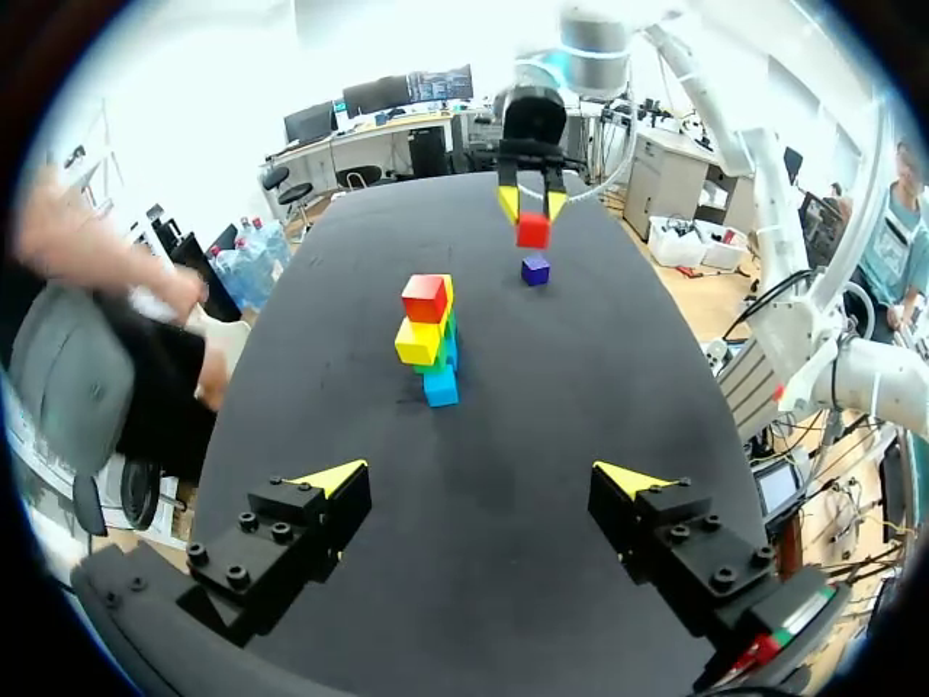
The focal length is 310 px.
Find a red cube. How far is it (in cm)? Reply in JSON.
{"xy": [424, 296], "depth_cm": 24.5}
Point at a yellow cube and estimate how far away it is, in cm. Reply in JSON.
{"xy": [417, 340], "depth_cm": 25.6}
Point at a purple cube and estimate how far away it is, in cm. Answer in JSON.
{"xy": [537, 267], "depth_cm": 40.1}
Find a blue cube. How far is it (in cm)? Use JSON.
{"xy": [440, 385], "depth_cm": 29.6}
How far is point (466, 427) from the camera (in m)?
0.299
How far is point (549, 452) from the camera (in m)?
0.278
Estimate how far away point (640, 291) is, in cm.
41.2
